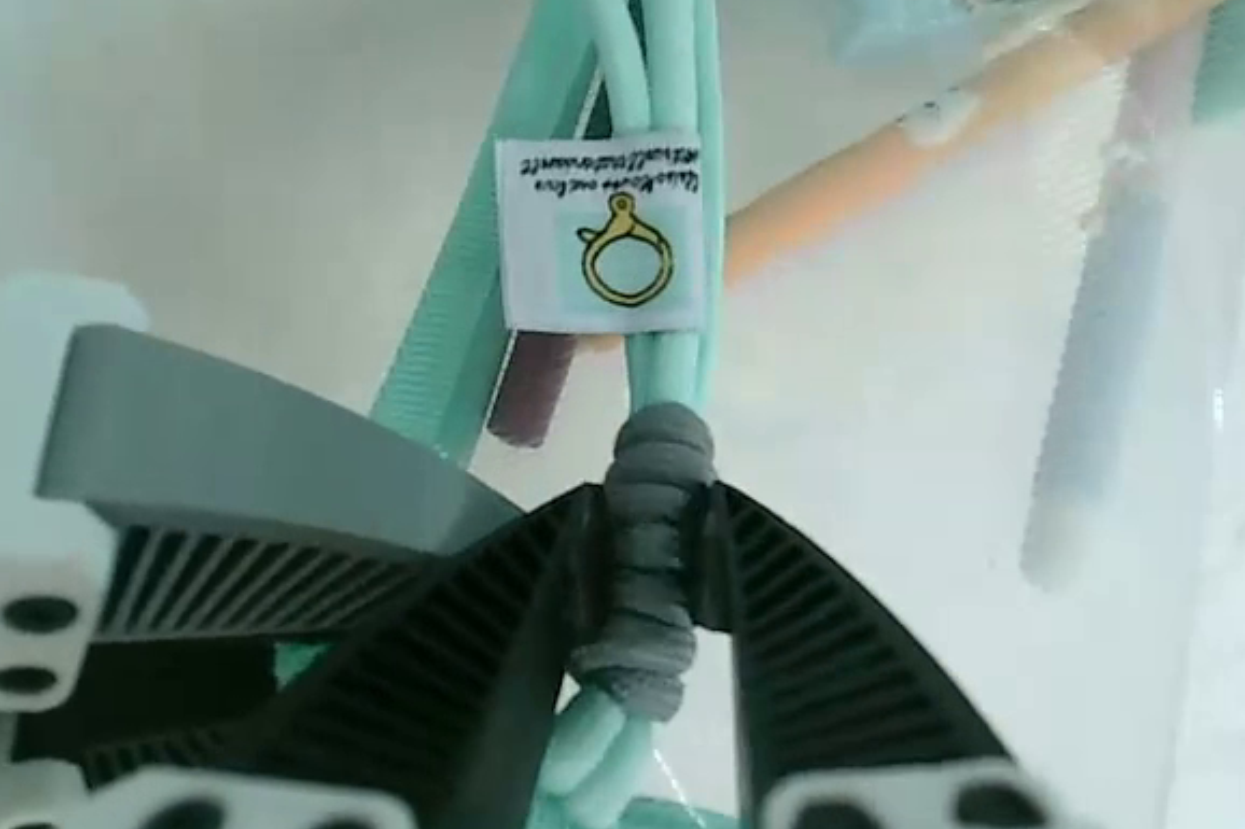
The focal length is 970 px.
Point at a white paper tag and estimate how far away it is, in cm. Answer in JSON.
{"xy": [602, 216], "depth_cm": 13.6}
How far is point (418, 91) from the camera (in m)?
0.20
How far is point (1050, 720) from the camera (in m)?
0.27
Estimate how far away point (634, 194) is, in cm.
13.4
